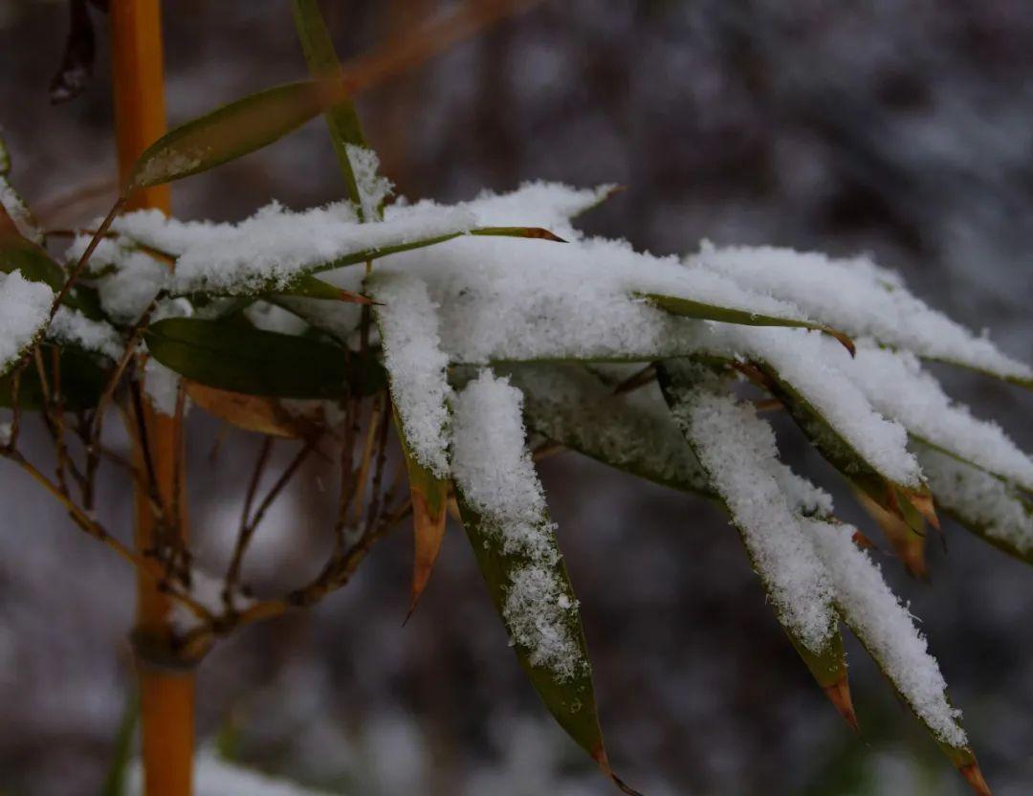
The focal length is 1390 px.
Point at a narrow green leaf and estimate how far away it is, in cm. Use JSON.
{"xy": [259, 360], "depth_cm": 35.7}
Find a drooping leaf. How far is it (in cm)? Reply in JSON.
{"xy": [761, 518], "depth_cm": 33.1}
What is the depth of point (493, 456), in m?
0.323
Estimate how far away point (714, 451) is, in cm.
33.9
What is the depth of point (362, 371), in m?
0.364
